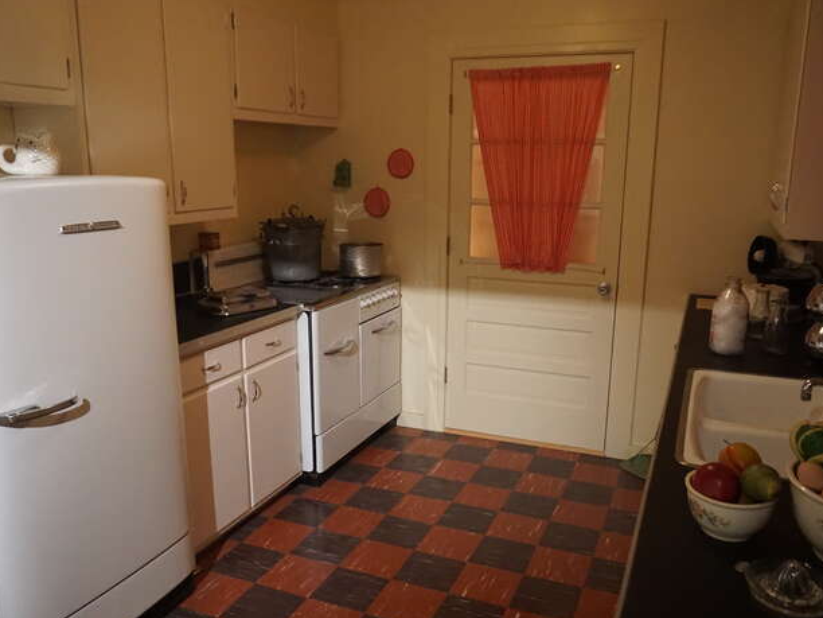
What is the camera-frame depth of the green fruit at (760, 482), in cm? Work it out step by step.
Edge pixels: (741, 482), (781, 482)
Actual size across the view ~ 6.8 cm
Size in the image = 781 - 741 = 40 px
Focal length ~ 720 px
Distance from the camera = focal length * actual size / size in the image = 720 * 6.8 / 40 = 122.4 cm
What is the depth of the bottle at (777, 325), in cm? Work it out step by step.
Edge pixels: (777, 297), (773, 353)
Actual size across the view ~ 19.5 cm
Size in the image = sqrt((777 - 773)**2 + (353 - 297)**2) = 56 px
Distance from the camera = focal length * actual size / size in the image = 720 * 19.5 / 56 = 250.7 cm
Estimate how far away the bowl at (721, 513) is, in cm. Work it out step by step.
Edge pixels: (684, 479), (774, 511)
Actual size across the view ~ 17.0 cm
Size in the image = sqrt((774 - 684)**2 + (511 - 479)**2) = 96 px
Distance from the camera = focal length * actual size / size in the image = 720 * 17.0 / 96 = 127.5 cm
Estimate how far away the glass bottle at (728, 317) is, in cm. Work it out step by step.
Edge pixels: (734, 278), (725, 355)
Actual size across the view ~ 26.7 cm
Size in the image = sqrt((734 - 725)**2 + (355 - 278)**2) = 78 px
Distance from the camera = focal length * actual size / size in the image = 720 * 26.7 / 78 = 246.5 cm
